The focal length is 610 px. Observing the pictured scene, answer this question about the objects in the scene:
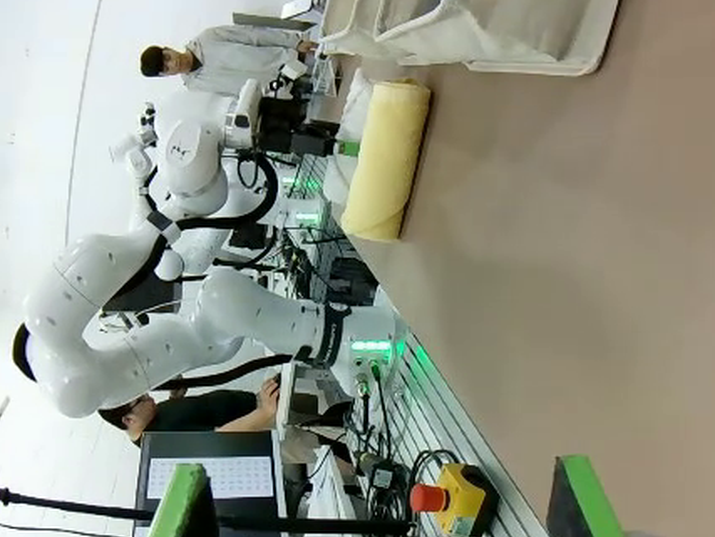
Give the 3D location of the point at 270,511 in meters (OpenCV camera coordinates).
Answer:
(-0.210, 0.566, 1.338)

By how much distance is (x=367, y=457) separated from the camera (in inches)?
45.58

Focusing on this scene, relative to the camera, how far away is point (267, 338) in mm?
1137

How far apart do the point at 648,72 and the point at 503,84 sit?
0.231 m

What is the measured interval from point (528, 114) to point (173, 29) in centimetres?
442.7

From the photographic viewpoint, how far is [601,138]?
41.1 centimetres

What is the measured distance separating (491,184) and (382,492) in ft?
2.314

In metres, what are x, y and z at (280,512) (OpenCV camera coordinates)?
(-0.186, 0.569, 1.337)

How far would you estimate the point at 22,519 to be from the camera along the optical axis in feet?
9.247

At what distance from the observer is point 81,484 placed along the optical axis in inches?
130.18

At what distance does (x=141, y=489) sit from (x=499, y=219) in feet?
3.770

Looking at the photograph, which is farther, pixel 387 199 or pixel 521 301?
pixel 387 199

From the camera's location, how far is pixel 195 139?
89.6 centimetres

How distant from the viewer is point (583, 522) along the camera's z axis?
0.103 meters

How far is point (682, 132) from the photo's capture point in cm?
32.8

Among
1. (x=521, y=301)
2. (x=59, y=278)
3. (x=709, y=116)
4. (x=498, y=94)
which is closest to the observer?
(x=709, y=116)

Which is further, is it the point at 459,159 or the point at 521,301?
the point at 459,159

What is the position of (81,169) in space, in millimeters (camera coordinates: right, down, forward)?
(-2099, -775, 4268)

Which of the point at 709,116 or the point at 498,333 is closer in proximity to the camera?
the point at 709,116

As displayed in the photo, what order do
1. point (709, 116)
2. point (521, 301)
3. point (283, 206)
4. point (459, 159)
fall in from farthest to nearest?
point (283, 206) > point (459, 159) > point (521, 301) > point (709, 116)

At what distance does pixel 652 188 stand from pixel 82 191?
15.093ft

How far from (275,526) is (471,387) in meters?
0.449

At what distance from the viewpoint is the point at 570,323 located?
417 mm
